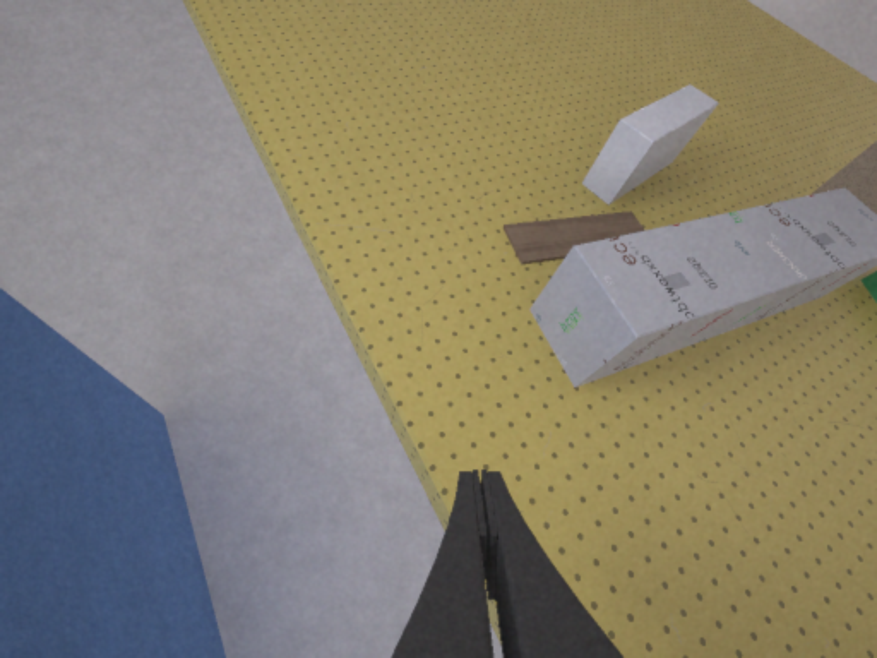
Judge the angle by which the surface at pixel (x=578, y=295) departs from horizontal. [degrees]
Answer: About 90°.
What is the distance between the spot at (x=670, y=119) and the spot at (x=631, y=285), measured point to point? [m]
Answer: About 0.17 metres.
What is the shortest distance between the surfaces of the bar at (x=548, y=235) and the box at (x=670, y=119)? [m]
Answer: About 0.01 metres.
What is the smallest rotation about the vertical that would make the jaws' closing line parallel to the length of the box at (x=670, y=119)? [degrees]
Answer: About 43°.
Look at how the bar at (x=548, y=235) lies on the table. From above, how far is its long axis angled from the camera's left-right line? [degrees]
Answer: About 18°.
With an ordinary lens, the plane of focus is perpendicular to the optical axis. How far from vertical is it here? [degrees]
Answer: About 58°.
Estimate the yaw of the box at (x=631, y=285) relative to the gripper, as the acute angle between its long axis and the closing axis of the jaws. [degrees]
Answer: About 23°.
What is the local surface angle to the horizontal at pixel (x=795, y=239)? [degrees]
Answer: About 0°.
